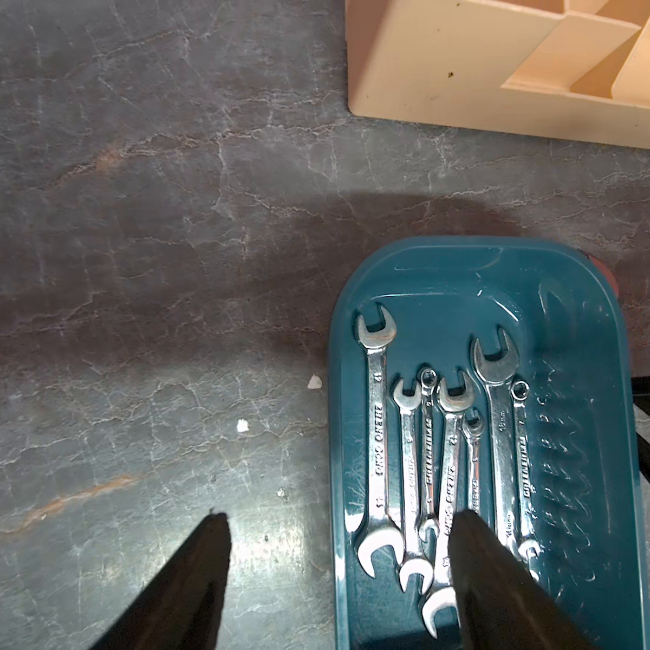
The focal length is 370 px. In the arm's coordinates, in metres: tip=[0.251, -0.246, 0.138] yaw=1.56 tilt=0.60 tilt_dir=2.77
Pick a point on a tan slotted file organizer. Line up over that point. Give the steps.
Tan slotted file organizer: at (556, 69)
Going straight down, the gripper lands at: (291, 431)
Gap right in the picture: about 0.174 m
Gap up in the picture: about 0.224 m
Picture right, in the arm's axes = (cos(yaw), sin(yaw)) = (cos(1.56), sin(1.56)) = (0.011, 1.000)
Picture up, in the arm's axes = (-sin(yaw), cos(yaw)) = (-1.000, 0.011)
Move = gap right * picture right + gap up * picture up = 0.174 * (0.011, 1.000) + 0.224 * (-1.000, 0.011) = (-0.222, 0.176) m
Target = tip + move = (0.251, -0.246) + (-0.222, 0.176) = (0.029, -0.070) m
Distance to move = sqrt((-0.222)^2 + 0.176^2) = 0.283 m
Lined up already (within 0.02 m)? 0.283 >= 0.02, so no
